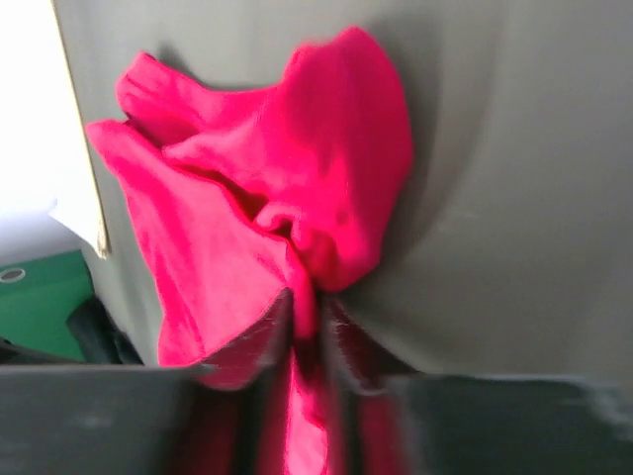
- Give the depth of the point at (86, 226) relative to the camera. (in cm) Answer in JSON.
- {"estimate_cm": 44.4}
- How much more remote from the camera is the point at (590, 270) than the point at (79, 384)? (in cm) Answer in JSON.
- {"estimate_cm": 4.7}
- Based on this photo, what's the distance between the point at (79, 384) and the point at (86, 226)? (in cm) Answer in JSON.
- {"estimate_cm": 47.9}
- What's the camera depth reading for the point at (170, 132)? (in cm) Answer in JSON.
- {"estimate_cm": 18.4}
